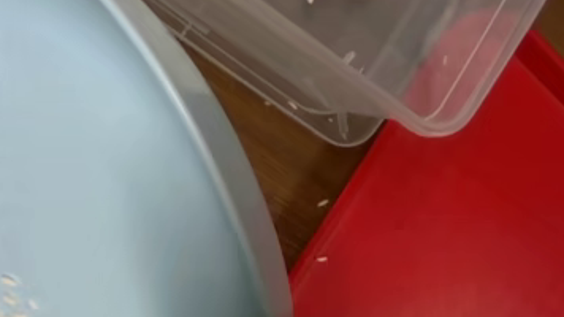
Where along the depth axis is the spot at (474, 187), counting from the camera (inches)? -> Approximately 13.0 inches.
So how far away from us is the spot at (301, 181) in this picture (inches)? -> 11.6 inches, roughly.
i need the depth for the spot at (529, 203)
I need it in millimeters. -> Looks like 346 millimeters.
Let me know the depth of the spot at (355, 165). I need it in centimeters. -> Depth: 30.4 centimeters.
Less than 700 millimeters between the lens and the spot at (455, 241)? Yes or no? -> yes
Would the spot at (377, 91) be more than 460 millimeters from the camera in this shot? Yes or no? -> no
